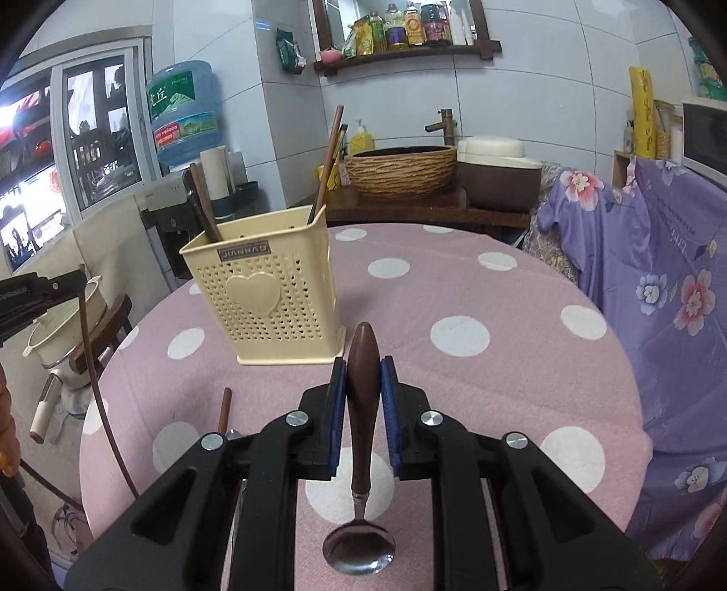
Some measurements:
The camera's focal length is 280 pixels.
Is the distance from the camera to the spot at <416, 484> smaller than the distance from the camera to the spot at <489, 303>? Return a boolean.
True
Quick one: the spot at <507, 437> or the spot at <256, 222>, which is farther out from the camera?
spot at <256, 222>
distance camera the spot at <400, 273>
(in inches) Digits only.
17.3
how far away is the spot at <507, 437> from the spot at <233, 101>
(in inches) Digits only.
45.0
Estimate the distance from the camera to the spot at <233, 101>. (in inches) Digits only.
30.0
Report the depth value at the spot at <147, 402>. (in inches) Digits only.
10.3
